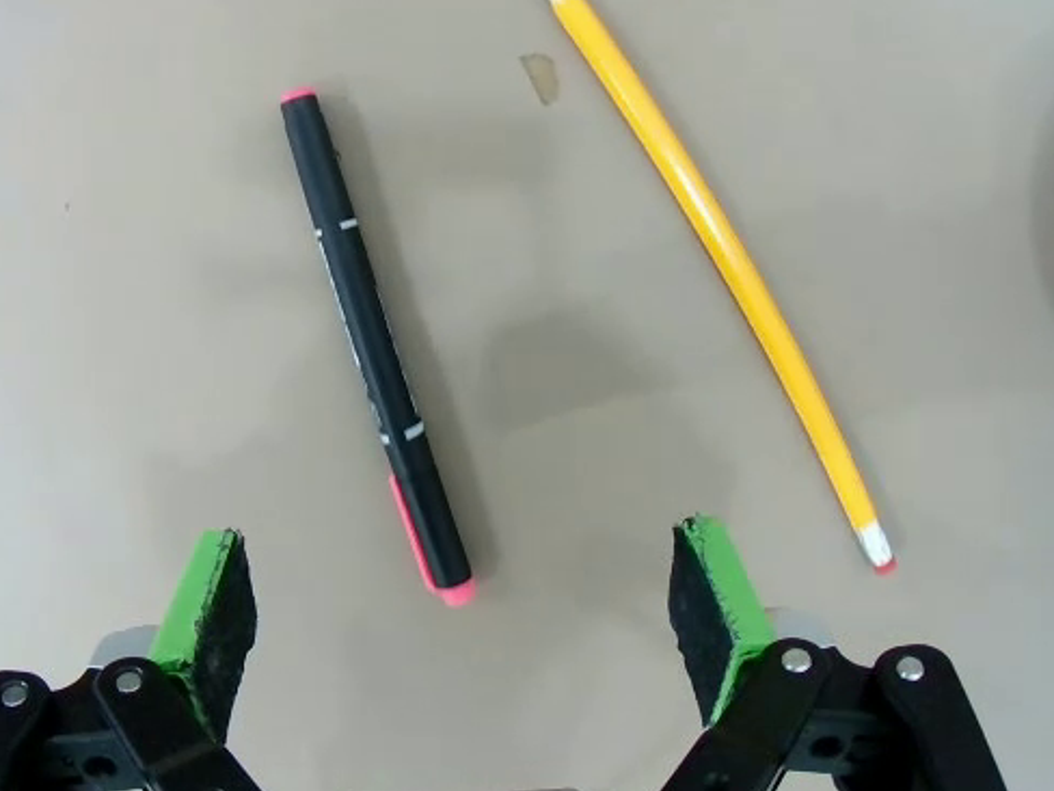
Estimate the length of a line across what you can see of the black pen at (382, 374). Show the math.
Real size ≈ 13.4 cm
Edges: (292, 93), (455, 603)
Apparent size = √((455 − 292)² + (603 − 93)²) = 535 px
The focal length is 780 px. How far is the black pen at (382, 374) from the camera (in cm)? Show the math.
Distance = focal length × real size ÷ apparent size = 780 × 13.4 ÷ 535 = 19.5 cm
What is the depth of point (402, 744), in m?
0.217
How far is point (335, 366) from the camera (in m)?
0.196
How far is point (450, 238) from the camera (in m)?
0.186
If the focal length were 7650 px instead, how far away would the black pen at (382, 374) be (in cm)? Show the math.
Distance = focal length × real size ÷ apparent size = 7650 × 13.4 ÷ 535 = 191.6 cm
